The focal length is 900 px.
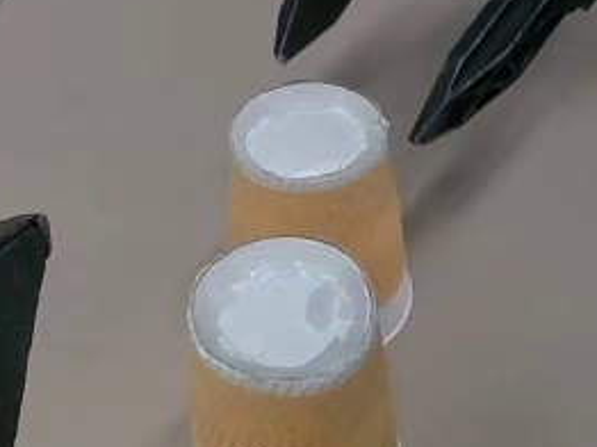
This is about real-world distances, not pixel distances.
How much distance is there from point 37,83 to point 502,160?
9.59 inches

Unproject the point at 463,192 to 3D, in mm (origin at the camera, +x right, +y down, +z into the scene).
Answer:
(70, -13, 389)

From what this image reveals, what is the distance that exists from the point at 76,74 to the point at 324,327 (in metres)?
0.29

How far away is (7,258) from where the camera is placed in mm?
89

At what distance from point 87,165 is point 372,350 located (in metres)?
0.23

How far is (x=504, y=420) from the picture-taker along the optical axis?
0.31 meters

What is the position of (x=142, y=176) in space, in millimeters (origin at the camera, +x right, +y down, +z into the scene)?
(-72, -22, 413)

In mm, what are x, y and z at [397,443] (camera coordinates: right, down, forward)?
(29, 66, 278)

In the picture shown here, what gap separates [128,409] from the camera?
1.058 feet

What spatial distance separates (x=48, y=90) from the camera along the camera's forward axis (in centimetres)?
46.8

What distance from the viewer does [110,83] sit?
0.47 meters

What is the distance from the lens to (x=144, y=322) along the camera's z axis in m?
0.35

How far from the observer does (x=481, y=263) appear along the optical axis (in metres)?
0.36

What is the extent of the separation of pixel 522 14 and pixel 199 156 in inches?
6.82

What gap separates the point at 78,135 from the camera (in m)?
0.44

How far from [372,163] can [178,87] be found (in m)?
0.20

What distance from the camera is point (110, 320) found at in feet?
1.16

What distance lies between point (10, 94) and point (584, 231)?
293 mm
